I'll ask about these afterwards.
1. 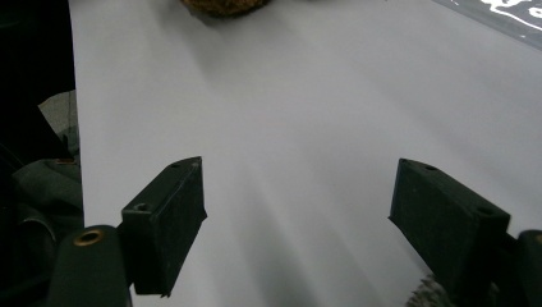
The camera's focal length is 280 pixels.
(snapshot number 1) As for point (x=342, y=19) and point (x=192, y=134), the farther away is point (x=342, y=19).
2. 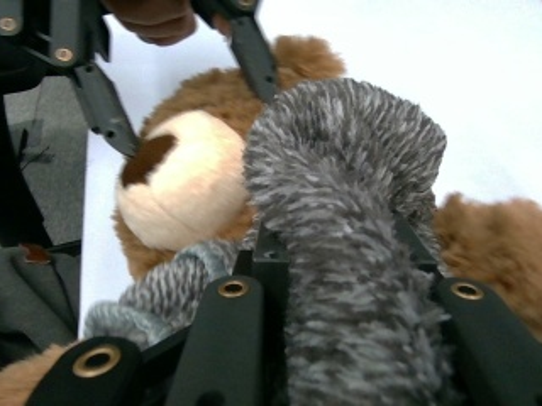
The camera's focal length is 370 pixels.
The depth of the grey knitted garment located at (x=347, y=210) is 2.9 in.
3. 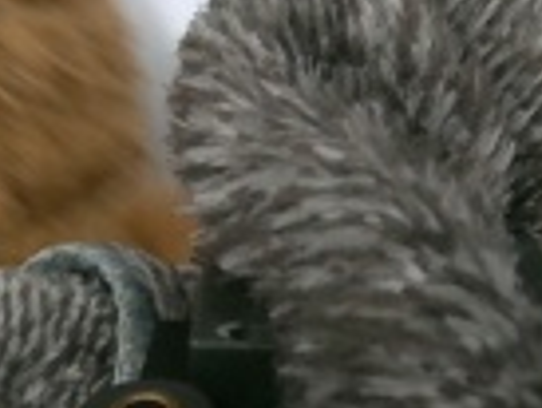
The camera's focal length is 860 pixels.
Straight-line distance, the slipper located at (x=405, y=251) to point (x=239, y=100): 1.0 in.
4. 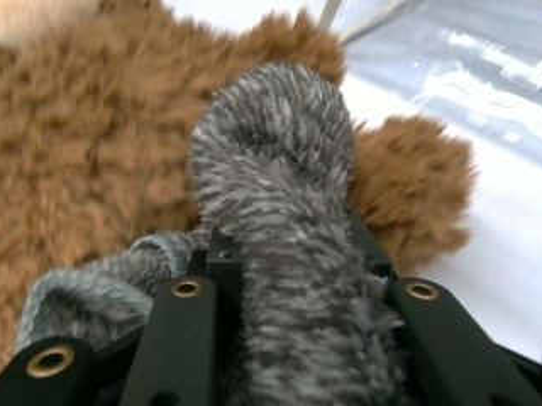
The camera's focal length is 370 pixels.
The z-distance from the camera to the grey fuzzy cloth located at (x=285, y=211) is 3.0 in.
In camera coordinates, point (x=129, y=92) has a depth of 6.1 in.
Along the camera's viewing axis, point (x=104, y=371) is 2.5 in out.
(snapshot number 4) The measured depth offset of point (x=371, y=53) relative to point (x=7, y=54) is 5.6 in.
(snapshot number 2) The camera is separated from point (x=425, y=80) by 13.0 in.
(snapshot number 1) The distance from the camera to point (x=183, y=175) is 3.3 in.
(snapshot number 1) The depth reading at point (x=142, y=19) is 12.8 in.
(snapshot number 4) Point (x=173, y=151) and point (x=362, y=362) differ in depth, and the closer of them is point (x=362, y=362).
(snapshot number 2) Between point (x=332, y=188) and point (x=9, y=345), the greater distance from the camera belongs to point (x=9, y=345).
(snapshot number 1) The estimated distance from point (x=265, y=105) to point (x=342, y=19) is 4.6 in.
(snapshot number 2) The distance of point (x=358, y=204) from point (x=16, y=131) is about 63.5 in.
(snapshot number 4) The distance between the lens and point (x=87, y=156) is 5.7 in.
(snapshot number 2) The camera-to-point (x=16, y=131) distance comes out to 53.8 in.
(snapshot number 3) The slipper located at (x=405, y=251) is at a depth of 3.0 in.
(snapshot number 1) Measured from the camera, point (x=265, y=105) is 7.8 in away.
